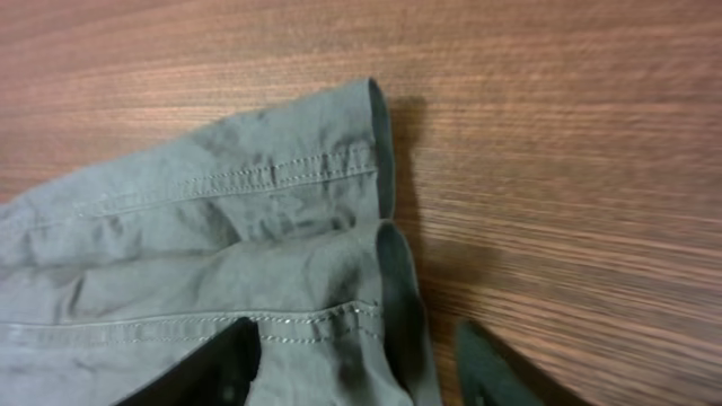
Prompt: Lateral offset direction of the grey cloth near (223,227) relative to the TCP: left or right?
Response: left

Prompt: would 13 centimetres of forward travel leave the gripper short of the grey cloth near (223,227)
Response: no

